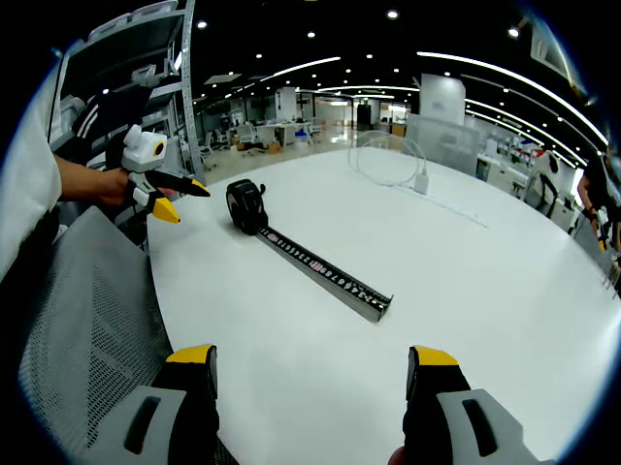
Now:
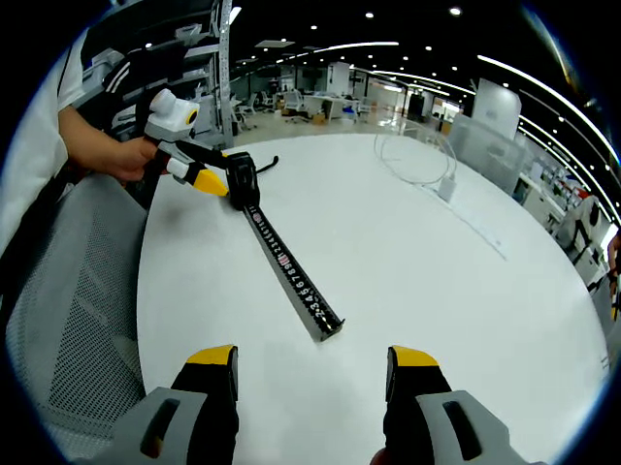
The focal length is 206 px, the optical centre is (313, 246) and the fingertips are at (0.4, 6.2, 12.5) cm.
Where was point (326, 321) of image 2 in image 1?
[377, 302]
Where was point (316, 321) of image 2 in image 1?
[370, 305]
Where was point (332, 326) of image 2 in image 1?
[383, 305]
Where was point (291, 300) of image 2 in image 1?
[338, 297]
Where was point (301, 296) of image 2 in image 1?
[348, 290]
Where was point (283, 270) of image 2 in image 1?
[321, 274]
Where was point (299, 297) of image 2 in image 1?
[346, 292]
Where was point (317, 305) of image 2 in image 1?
[364, 293]
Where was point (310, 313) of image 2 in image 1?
[362, 300]
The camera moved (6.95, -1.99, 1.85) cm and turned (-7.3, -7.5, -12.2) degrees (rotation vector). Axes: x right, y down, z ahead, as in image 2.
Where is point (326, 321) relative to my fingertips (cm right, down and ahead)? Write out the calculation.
Match in image 1: (377, 302)
Lens distortion: small
With the camera's turn undone = (377, 302) rotated by (7.3, 7.5, 12.2) degrees = (394, 292)
Parallax in x = 394 − 326 = 68 px
Pixels from centre = 394 − 313 = 81 px
Depth = (focal length × move right − pixels from centre × move ahead) / parallax = (206 × 6.95 − 81 × 1.85) / 68 = (1431.7 − 149.85) / 68 = 1281.85 / 68 = 18.9 cm
Right of the camera ≈ 1.2 cm
Down from the camera ≈ 7.2 cm
Offset = (right, down, depth) − fingertips = (1.2, 7.2, 18.9) − (0.4, 6.2, 12.5) = (0.8, 1.0, 6.4) cm
Would closing now pinch that exact spot? no
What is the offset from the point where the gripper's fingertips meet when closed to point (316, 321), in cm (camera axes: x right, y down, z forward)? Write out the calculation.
Match in image 1: (370, 305)
Lens distortion: small
With the camera's turn undone = (370, 305) rotated by (7.3, 7.5, 12.2) degrees = (386, 293)
Parallax in x = 386 − 316 = 70 px
Pixels from centre = 386 − 313 = 73 px
Depth = (focal length × move right − pixels from centre × move ahead) / parallax = (206 × 6.95 − 73 × 1.85) / 70 = (1431.7 − 135.05) / 70 = 1296.65 / 70 = 18.5 cm
Right of the camera ≈ 0.3 cm
Down from the camera ≈ 7.1 cm
Offset = (right, down, depth) − fingertips = (0.3, 7.1, 18.5) − (0.4, 6.2, 12.5) = (-0.1, 0.9, 6.0) cm
Would closing now pinch that exact spot? no
